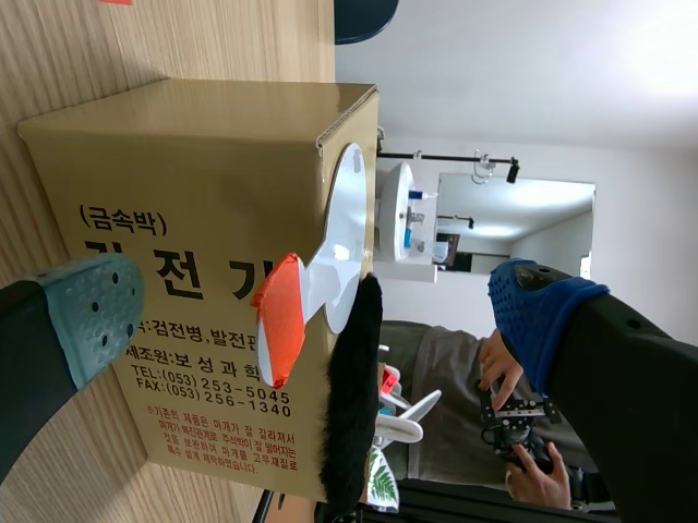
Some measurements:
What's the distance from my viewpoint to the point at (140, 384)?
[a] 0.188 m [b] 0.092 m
a
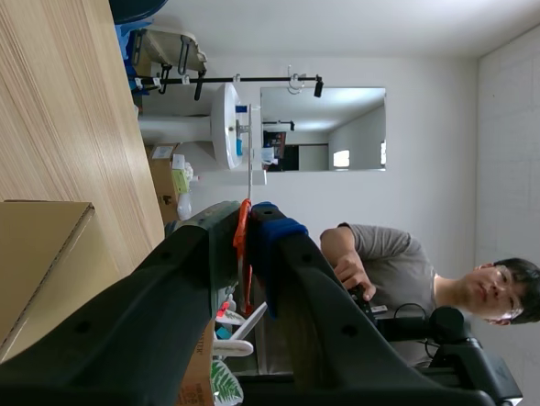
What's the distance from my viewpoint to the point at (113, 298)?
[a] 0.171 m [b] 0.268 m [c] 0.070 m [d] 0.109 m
c
